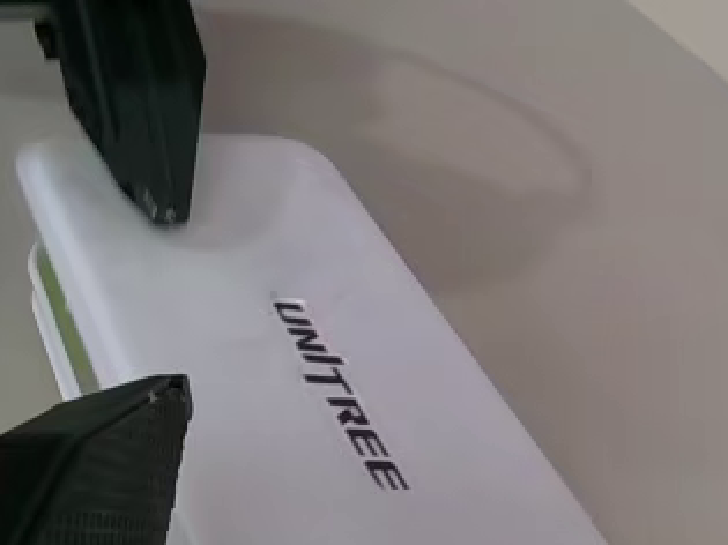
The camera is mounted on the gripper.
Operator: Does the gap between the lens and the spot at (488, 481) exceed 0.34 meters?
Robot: No
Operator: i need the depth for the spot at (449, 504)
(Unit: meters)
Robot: 0.179 meters
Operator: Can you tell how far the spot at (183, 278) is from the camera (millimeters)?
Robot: 215 millimeters
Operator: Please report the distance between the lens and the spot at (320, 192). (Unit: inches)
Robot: 9.8 inches
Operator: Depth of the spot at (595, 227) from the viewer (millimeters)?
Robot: 287 millimeters
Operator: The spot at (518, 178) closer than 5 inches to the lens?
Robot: No
